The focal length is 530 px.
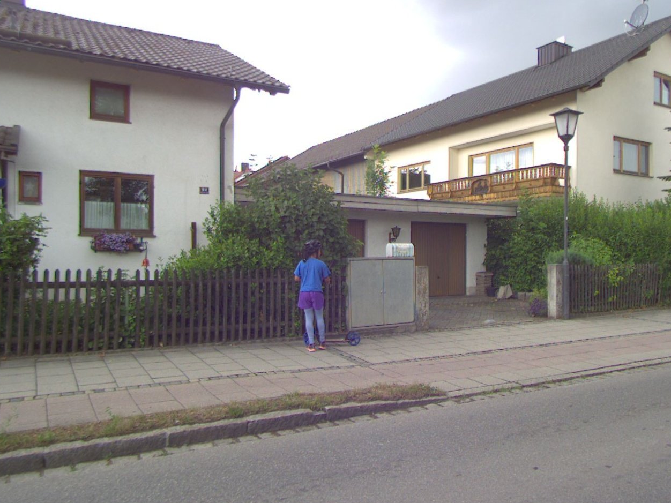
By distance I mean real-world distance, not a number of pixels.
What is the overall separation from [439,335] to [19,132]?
8555 millimetres

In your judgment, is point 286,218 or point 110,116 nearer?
point 286,218

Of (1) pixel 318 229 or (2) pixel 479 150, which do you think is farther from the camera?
(2) pixel 479 150

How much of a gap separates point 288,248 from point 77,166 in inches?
208

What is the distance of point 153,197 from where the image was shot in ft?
36.7

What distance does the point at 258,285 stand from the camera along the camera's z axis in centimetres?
777

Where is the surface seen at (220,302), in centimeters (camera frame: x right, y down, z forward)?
(-169, 72, 775)

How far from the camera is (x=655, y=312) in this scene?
456 inches

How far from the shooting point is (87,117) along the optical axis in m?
10.5

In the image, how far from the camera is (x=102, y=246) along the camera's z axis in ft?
35.0

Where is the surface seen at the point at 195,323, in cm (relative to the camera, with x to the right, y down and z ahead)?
(-202, 100, 766)

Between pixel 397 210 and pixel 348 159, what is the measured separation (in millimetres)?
15647

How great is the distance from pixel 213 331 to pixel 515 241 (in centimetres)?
1128

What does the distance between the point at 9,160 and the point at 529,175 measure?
15.9 m

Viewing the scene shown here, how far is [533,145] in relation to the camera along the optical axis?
67.2 feet

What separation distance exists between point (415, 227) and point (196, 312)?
1039cm

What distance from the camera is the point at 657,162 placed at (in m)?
21.2

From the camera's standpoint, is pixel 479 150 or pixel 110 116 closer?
pixel 110 116

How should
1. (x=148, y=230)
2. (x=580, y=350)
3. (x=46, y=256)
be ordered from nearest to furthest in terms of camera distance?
(x=580, y=350) < (x=46, y=256) < (x=148, y=230)

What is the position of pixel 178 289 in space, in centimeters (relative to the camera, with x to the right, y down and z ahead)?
(-238, 55, 797)

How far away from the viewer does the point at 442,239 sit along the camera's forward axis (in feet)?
56.2

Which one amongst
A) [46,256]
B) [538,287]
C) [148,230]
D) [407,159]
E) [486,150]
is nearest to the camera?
[46,256]

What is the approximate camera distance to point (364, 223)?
1547cm
